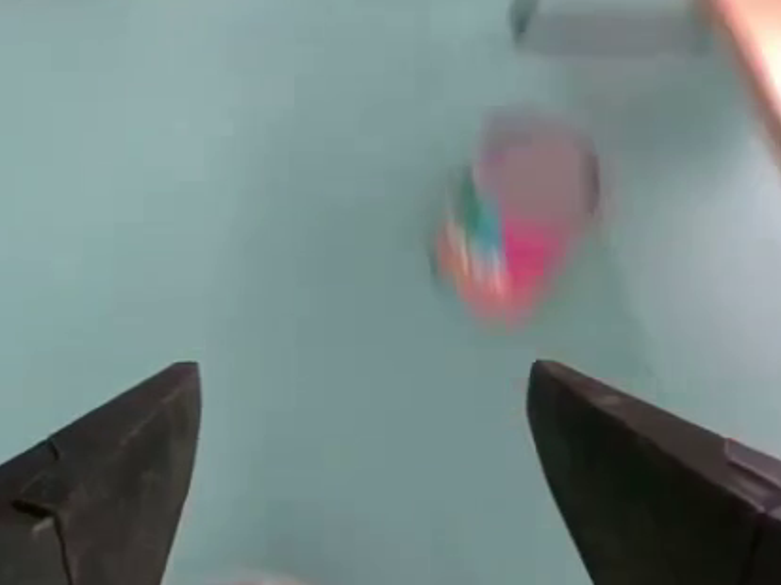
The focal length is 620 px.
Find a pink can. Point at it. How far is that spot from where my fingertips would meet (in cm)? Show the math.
Where the fingertips would meet: at (381, 396), depth ~ 10.9 cm
Pink can: at (523, 206), depth ~ 27.4 cm
Ahead = object depth - fingertip depth = 27.4 - 10.9 = 16.5 cm
Right of the fingertips ~ 8.0 cm
Down from the fingertips ~ -5.6 cm
Distance = sqrt(ahead**2 + right**2 + down**2) = sqrt(16.5**2 + 8.0**2 + (-5.6)**2) = 19.2 cm
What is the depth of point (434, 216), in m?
0.364
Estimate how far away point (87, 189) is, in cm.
35.6
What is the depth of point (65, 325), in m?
0.316
